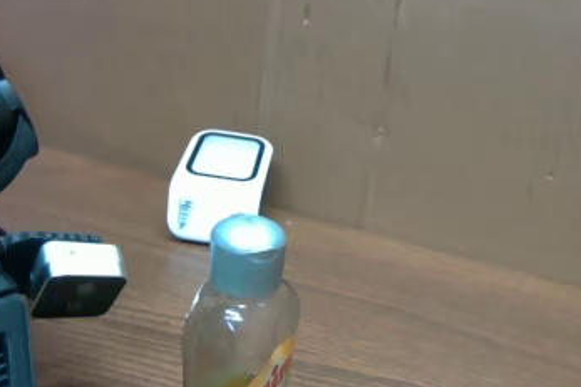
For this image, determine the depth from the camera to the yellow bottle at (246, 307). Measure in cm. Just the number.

22.3

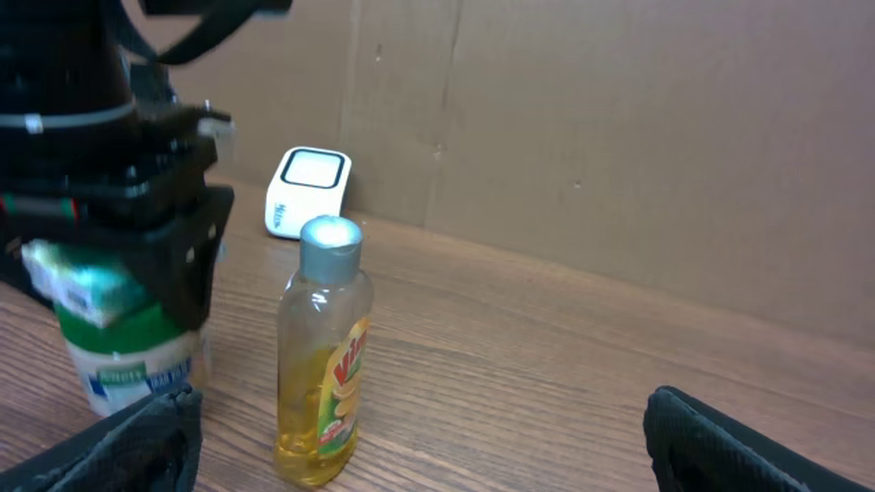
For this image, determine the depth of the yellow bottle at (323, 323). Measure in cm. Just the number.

22.2

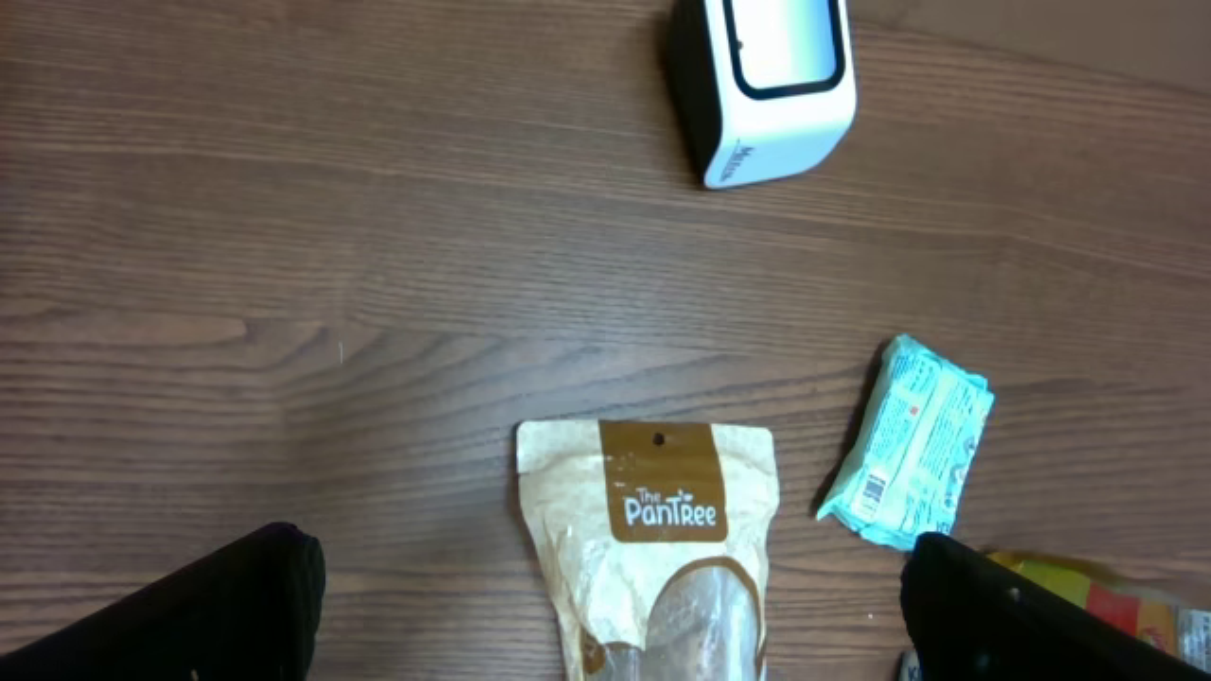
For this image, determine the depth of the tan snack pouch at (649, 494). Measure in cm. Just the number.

31.5

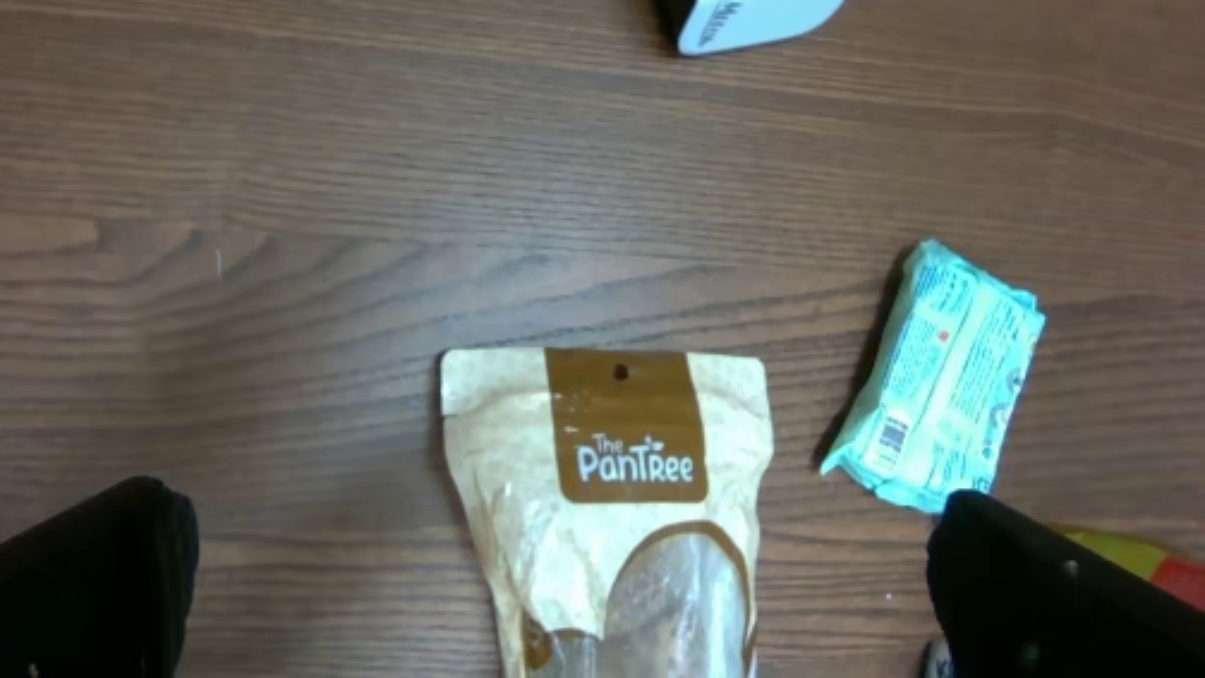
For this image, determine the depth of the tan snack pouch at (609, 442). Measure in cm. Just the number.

31.5

